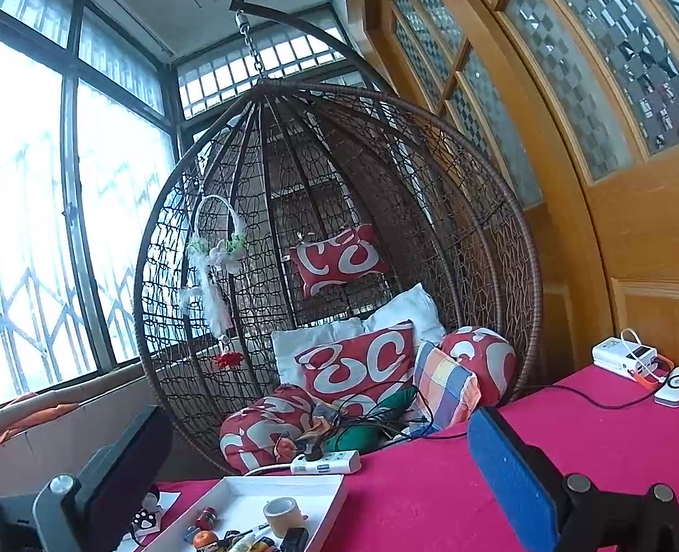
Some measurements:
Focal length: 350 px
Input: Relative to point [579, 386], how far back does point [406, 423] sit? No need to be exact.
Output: 236 millimetres.
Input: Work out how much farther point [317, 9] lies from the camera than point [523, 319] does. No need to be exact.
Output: 1180 millimetres.
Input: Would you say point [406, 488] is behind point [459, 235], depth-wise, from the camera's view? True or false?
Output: False.
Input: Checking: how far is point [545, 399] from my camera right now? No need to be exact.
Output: 557 millimetres.
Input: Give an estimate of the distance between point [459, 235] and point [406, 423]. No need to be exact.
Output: 604 millimetres.
